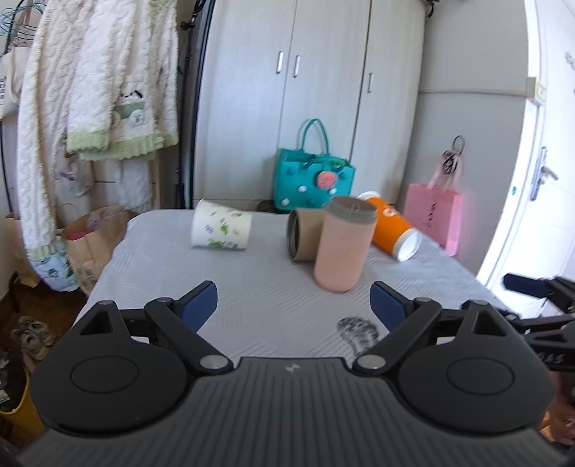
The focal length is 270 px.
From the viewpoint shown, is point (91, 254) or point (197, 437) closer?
point (197, 437)

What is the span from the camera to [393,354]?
6.1 centimetres

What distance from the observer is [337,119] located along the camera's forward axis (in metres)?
1.11

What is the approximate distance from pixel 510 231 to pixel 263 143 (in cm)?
106.0

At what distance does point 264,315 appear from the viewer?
10.80 inches

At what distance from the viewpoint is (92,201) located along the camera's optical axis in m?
1.06

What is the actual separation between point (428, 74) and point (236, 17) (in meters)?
0.97

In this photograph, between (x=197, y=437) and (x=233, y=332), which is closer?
(x=197, y=437)

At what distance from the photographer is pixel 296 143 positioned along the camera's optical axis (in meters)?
1.10

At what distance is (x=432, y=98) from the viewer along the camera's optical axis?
1104 millimetres

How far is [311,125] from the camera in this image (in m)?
1.07

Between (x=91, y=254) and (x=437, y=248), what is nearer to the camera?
(x=437, y=248)

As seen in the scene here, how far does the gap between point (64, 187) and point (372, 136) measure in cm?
150.3

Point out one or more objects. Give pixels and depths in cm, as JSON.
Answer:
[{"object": "teal bag", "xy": [312, 183], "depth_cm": 97.7}, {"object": "wardrobe", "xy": [323, 107], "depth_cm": 107.1}, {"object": "counter", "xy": [251, 287], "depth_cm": 31.7}, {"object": "pink cup", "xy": [343, 247], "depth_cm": 30.3}, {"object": "hanging robe", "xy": [96, 89], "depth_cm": 44.9}]

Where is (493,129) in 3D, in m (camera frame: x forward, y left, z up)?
(0.753, -0.770, 0.350)

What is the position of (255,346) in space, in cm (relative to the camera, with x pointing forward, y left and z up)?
(23.1, 3.2, -11.7)

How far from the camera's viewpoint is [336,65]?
100.5 centimetres

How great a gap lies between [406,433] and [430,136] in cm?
137.0
